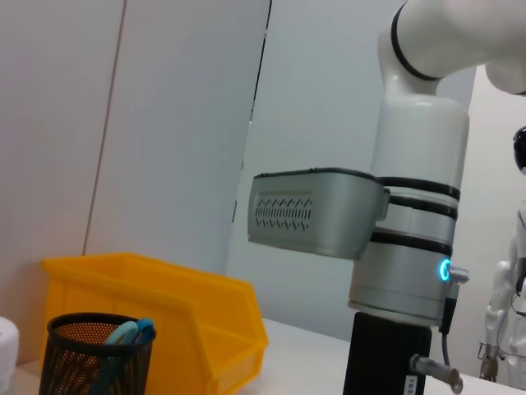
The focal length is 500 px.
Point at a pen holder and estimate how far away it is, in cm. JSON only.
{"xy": [80, 365], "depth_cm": 35.8}
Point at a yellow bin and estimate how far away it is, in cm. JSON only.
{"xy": [191, 362], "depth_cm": 46.2}
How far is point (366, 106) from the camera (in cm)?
93.3
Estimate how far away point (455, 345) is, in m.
2.511
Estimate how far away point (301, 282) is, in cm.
95.2
